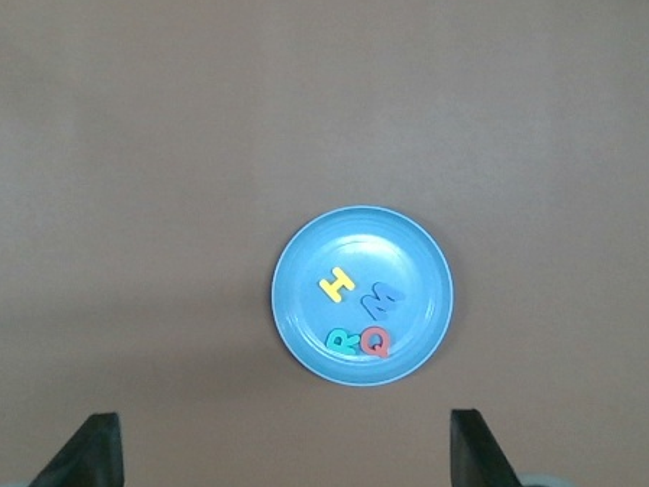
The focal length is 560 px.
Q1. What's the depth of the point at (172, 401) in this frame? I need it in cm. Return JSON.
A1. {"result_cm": 65}

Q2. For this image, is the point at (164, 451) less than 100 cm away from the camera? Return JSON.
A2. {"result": true}

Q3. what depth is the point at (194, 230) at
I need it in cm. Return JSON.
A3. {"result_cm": 64}

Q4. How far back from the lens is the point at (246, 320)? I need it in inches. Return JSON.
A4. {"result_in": 25}

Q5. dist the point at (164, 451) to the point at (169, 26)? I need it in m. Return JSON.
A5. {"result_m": 0.49}

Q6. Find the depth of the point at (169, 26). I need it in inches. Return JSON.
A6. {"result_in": 25}

